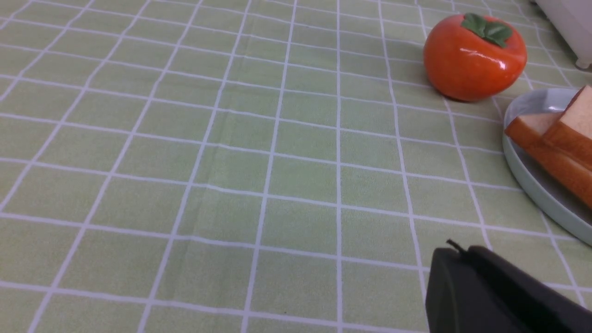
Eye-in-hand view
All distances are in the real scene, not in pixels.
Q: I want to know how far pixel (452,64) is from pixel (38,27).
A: 13.0 inches.
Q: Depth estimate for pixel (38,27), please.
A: 13.4 inches.
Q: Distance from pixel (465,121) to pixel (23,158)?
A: 12.0 inches.
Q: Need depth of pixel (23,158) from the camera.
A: 9.7 inches.
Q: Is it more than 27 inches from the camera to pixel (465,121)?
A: No.
